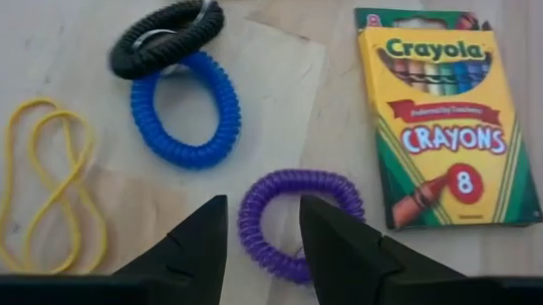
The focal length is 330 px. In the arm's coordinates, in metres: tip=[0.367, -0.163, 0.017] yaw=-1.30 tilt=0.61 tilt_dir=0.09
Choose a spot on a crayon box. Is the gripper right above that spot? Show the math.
Crayon box: pixel (449, 116)
Where the gripper would land: (253, 210)
Offset right in the picture ≈ 0.092 m
Offset up in the picture ≈ 0.042 m
Picture right, in the arm's axes = (cos(yaw), sin(yaw)) = (cos(-1.30), sin(-1.30)) = (0.267, -0.964)
Picture up, in the arm's axes = (-sin(yaw), cos(yaw)) = (0.964, 0.267)
Move = offset right × picture right + offset up × picture up = 0.092 × (0.267, -0.964) + 0.042 × (0.964, 0.267) = (0.065, -0.077) m
Goal = tip + move = (0.367, -0.163) + (0.065, -0.077) = (0.432, -0.240) m
Distance to move = √(0.065² + (-0.077)²) = 0.101 m
Lined up (within 0.02 m)? 0.101 ≥ 0.02, so no
